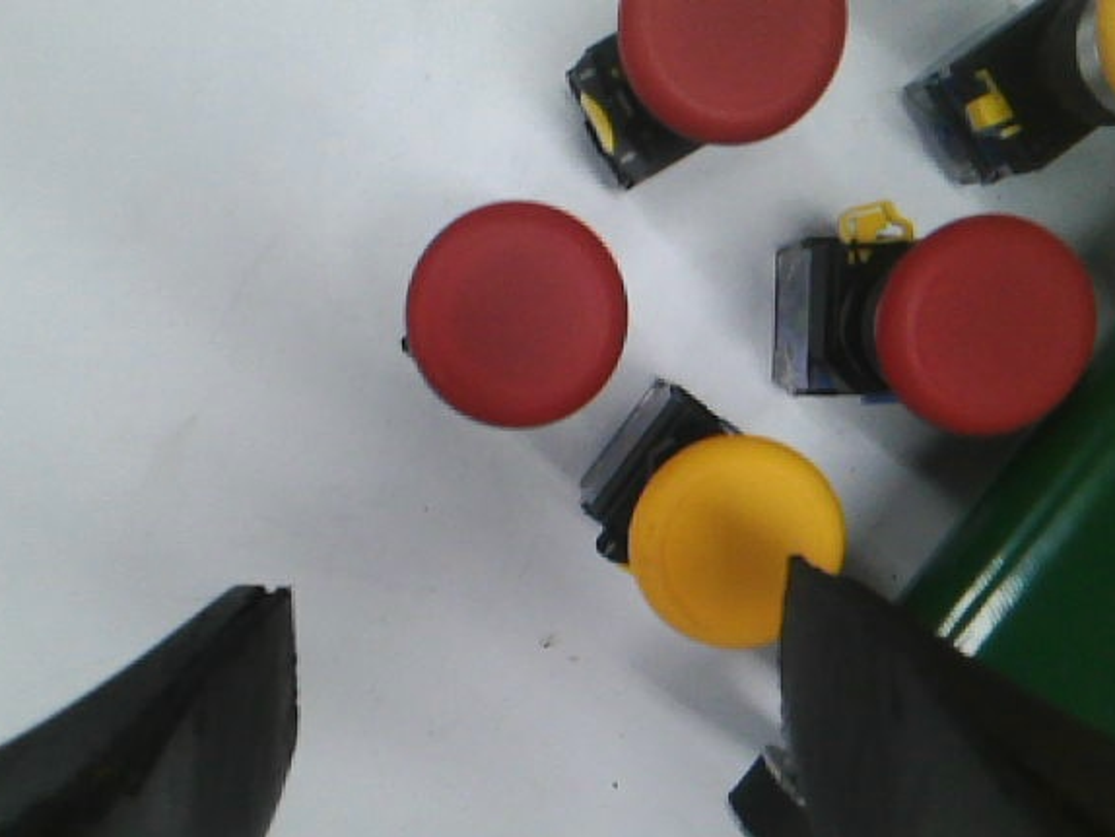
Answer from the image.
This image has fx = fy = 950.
If the image were flipped left-to-right, on which side of the yellow button at column 735, row 505 would the red button at column 515, row 311 be, left or right?
right
Which direction, left or right from the camera's perspective, does the red button at column 515, row 311 travel if someone pushes it directly away from the yellow button at column 735, row 505?
left
